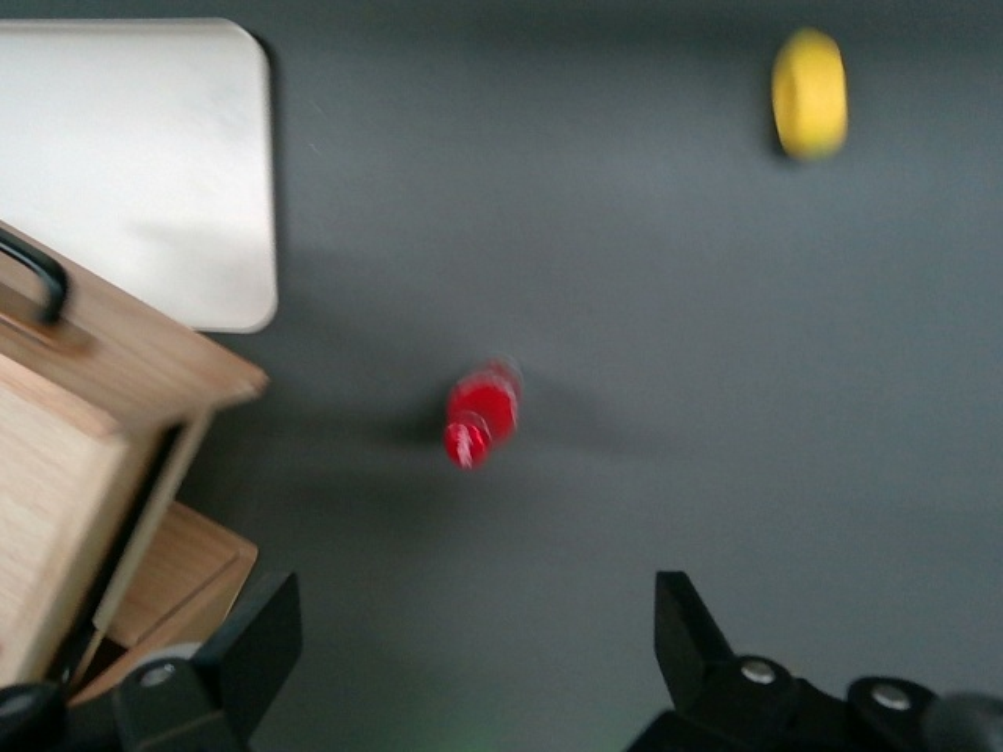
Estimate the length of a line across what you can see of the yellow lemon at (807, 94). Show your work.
Physical span ≈ 5.5 cm
Opposite edges: (770, 96), (846, 92)
Span in pixels = √((846 - 770)² + (96 - 92)²) = 76 px
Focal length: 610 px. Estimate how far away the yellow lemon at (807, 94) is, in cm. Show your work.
Distance from the camera = focal length × physical span / span in pixels = 610 × 5.5 / 76 = 44.1 cm
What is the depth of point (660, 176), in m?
0.519
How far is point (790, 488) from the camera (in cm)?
56.4
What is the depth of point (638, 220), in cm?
52.8
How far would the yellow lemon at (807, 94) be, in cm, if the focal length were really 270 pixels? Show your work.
Distance from the camera = focal length × physical span / span in pixels = 270 × 5.5 / 76 = 19.5 cm
